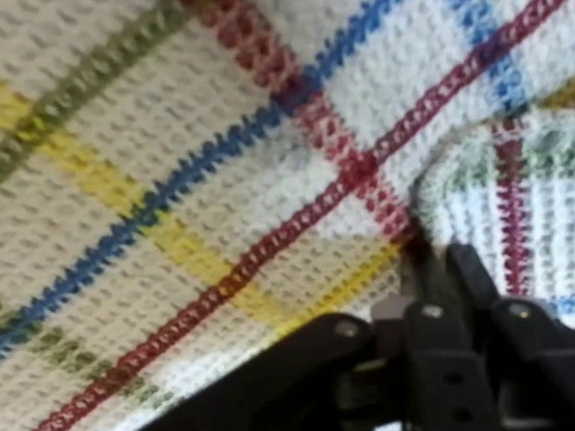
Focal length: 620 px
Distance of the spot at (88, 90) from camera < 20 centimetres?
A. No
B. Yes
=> B. Yes
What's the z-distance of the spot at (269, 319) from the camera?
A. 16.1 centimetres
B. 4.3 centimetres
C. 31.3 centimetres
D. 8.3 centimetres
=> A. 16.1 centimetres
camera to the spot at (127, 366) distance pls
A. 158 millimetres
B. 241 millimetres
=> A. 158 millimetres
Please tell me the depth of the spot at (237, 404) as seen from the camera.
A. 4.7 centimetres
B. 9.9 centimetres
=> B. 9.9 centimetres
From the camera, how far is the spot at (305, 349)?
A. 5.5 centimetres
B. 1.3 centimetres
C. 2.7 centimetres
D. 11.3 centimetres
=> D. 11.3 centimetres
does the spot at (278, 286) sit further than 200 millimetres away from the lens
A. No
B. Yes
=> A. No
